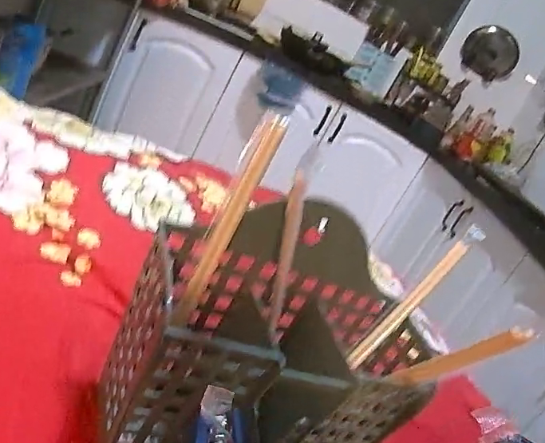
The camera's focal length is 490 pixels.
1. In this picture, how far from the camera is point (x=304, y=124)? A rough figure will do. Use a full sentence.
The camera is separated from point (x=304, y=124) by 6 feet.
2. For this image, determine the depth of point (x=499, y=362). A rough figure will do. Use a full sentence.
Seen from the camera, point (x=499, y=362) lies at a depth of 4 feet.
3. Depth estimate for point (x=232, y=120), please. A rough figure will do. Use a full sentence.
Point (x=232, y=120) lies at roughly 6 feet from the camera.
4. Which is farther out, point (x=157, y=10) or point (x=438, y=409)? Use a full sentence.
Of point (x=157, y=10) and point (x=438, y=409), the more distant from the viewpoint is point (x=157, y=10).
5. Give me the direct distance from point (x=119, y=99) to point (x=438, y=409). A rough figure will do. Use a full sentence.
In the real scene, point (x=119, y=99) and point (x=438, y=409) are separated by 5 feet, point to point.
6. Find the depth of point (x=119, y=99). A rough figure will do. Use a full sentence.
The distance from the camera to point (x=119, y=99) is 6 feet.
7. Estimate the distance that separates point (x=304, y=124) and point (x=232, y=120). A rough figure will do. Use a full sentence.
Point (x=232, y=120) lies at a distance from point (x=304, y=124) of about 1 foot.
